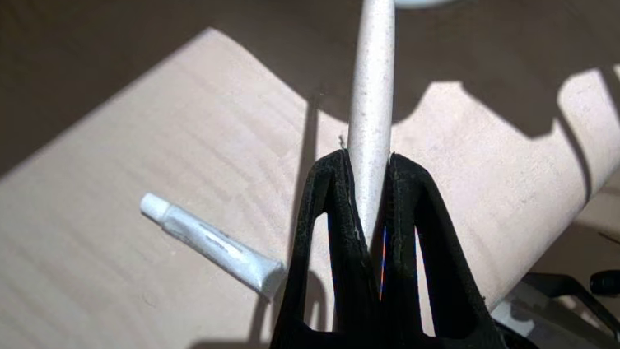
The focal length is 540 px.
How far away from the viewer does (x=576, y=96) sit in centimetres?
29.6

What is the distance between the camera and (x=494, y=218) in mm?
269

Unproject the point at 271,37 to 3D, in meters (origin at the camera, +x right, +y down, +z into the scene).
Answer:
(-0.021, -0.073, 0.287)

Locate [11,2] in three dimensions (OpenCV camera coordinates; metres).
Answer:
(-0.151, -0.087, 0.274)

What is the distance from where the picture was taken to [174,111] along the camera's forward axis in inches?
10.51

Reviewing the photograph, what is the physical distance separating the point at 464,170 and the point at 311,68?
9.6cm

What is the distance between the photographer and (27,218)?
24.3 cm

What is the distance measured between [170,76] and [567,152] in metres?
0.213

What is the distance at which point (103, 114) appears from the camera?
0.262 meters

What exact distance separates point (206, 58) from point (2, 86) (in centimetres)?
9.8

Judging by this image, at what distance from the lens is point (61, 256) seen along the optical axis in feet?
0.786

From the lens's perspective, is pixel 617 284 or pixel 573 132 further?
pixel 617 284

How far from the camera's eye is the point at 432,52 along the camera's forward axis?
0.976 feet

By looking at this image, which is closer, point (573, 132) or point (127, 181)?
point (127, 181)

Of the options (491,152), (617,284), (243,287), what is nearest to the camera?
(243,287)

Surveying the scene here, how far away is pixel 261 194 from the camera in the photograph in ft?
0.851

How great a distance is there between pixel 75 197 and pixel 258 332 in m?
0.105

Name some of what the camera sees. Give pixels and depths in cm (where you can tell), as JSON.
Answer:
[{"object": "small white toothpaste tube", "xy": [208, 244], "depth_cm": 24.1}, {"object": "toothbrush handle", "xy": [374, 32]}]
